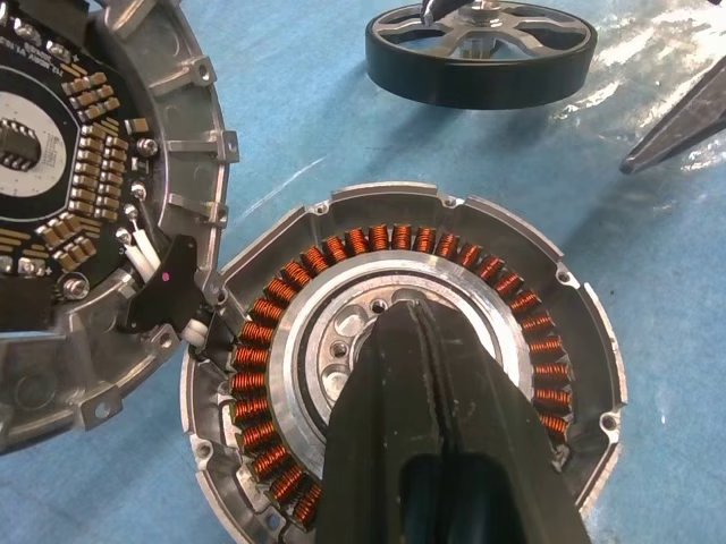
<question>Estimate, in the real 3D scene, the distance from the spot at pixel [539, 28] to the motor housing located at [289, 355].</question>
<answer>Somewhere around 148 millimetres.</answer>
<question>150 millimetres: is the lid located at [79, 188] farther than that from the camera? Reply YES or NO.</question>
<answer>NO</answer>
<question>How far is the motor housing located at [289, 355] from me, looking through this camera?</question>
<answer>I'd estimate 103 millimetres.</answer>
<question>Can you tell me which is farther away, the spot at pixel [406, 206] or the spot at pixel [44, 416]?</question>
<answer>The spot at pixel [406, 206] sits farther back.</answer>
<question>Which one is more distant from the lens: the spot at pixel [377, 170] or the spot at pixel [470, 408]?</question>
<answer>It would be the spot at pixel [377, 170].</answer>
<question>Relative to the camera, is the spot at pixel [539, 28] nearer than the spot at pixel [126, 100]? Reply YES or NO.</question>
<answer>NO</answer>
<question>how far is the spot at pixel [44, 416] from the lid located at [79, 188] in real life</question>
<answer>Approximately 39 millimetres.</answer>
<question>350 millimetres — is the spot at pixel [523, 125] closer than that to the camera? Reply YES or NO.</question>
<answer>YES</answer>
